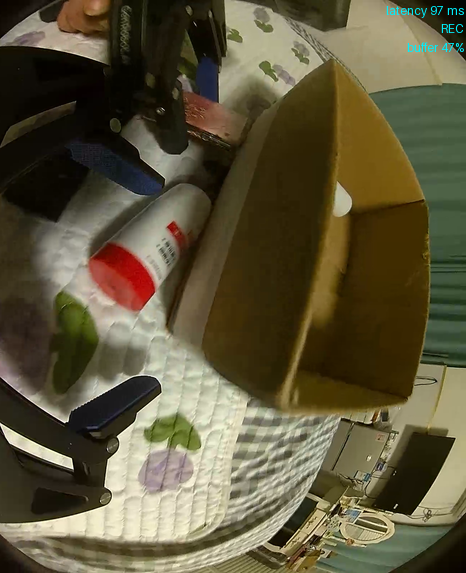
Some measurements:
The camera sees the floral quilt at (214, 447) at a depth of 5.2 inches.
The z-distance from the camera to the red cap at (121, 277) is 3.3 inches.
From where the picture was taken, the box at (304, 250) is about 1.9 inches away.
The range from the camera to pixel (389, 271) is 7.1 inches.
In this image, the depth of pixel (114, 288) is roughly 3.7 inches.
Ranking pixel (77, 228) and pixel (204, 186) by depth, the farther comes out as pixel (204, 186).
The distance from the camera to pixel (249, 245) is 2.8 inches.
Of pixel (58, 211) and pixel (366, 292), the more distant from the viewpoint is pixel (366, 292).
